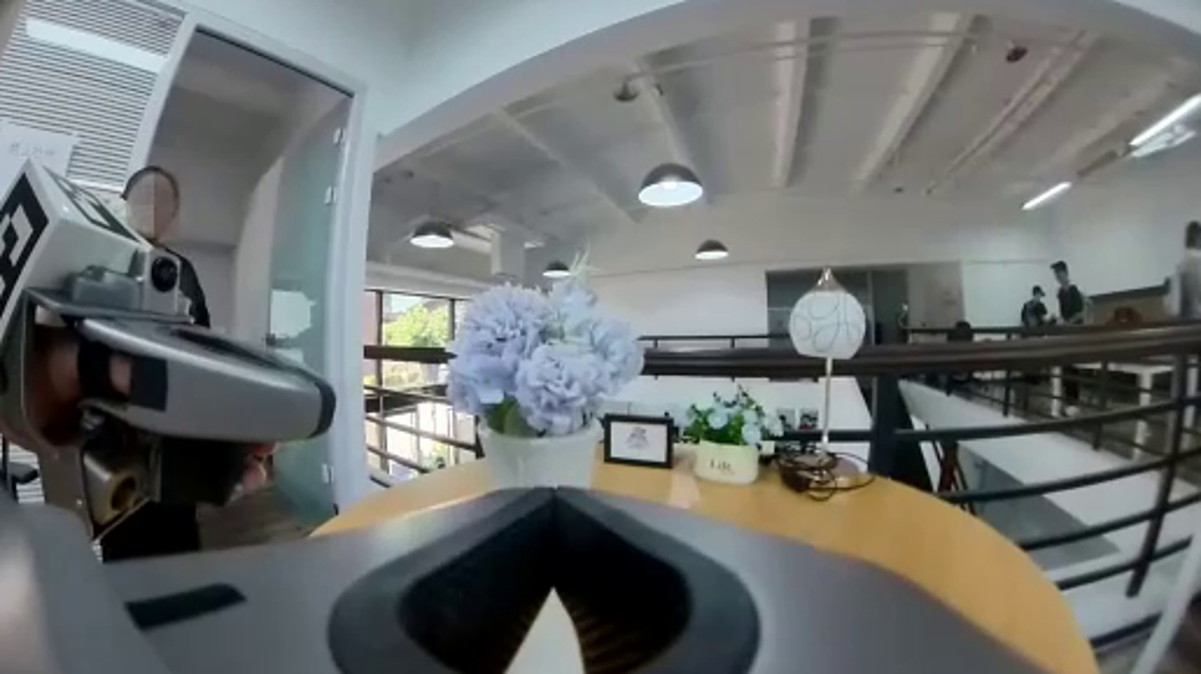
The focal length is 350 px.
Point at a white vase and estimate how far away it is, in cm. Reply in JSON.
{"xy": [537, 453], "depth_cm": 18.7}
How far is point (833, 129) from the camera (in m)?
3.197
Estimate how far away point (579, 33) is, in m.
1.066
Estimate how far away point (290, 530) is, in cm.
137.2
